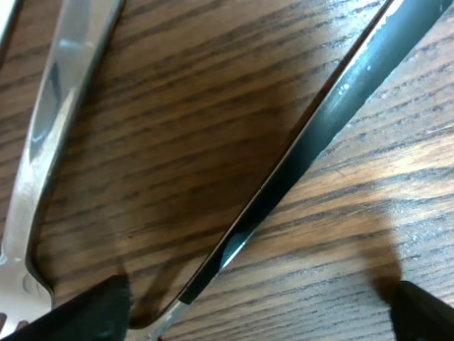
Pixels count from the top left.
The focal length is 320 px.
<question>Estimate how much forward motion is left before the fingertips come level with the metal handle located at <87, 15>.</question>
<answer>I'd say 0.8 cm.</answer>
<question>Are you pointing at the metal handle located at <87, 15> closely enough that the miss is under 4.1 cm? Write 1 for yes and 0 for no.</question>
<answer>0</answer>
<question>Is the metal fork located at <6, 289> less than 20 cm from the gripper's fingertips? Write 1 for yes and 0 for no.</question>
<answer>1</answer>
